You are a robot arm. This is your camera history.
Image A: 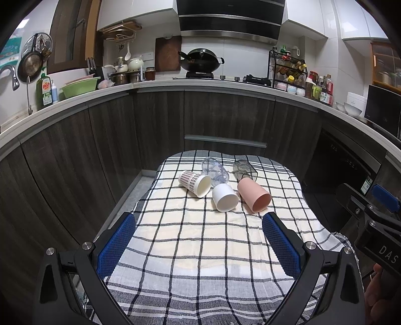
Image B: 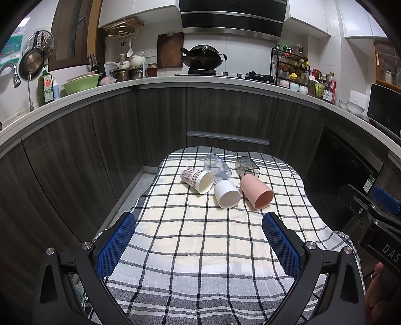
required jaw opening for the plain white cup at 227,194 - 7 centimetres
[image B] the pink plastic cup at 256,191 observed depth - 41 centimetres
